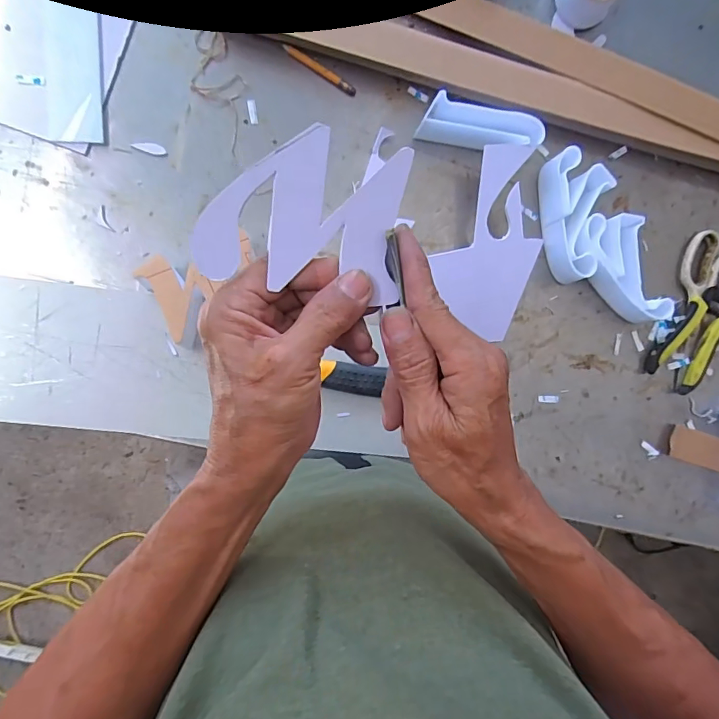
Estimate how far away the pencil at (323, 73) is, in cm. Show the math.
Edge pixels: (282, 45), (355, 94)
True size parallel to the image plane: about 9.3 cm
Size in the image = sqrt((355 - 282)^2 + (94 - 45)^2) = 88 px
Focal length: about 460 px
Depth = focal length * true size / size in the image = 460 * 9.3 / 88 = 48.6 cm
